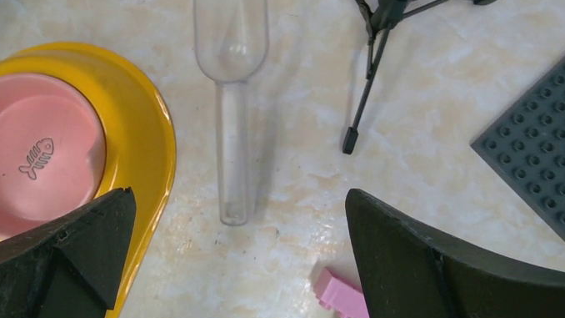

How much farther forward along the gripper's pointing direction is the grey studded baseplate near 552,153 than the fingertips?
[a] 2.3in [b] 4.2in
[b]
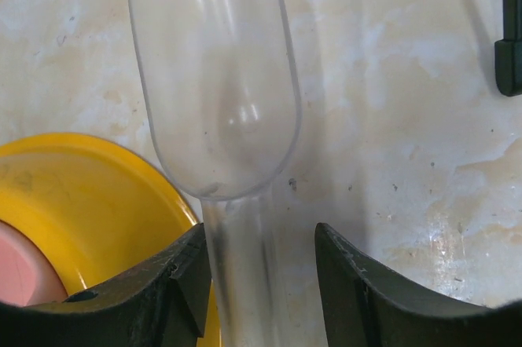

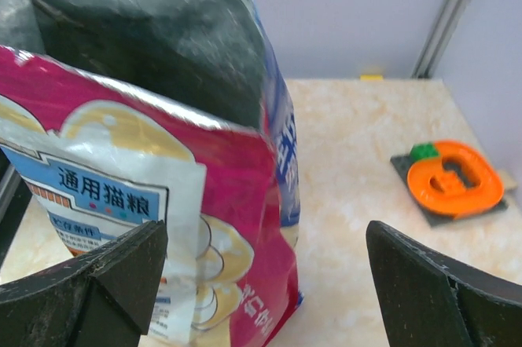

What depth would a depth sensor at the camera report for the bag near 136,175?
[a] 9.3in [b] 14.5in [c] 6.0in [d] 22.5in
[c]
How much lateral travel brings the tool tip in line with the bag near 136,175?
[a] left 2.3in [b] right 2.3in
[a]
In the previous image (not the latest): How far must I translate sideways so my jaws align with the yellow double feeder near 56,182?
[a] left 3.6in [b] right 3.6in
[a]
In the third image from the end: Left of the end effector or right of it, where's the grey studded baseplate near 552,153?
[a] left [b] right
[b]
